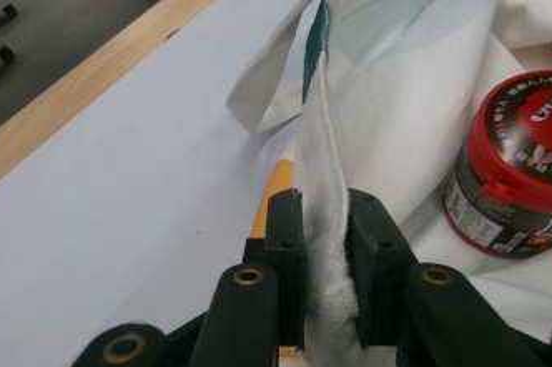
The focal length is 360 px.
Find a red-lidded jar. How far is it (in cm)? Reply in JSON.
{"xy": [542, 171], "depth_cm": 13.7}
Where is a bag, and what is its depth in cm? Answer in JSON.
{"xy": [408, 58], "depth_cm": 17.4}
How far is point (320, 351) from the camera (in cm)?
8.7
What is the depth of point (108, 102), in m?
0.318
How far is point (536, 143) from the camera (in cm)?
14.2
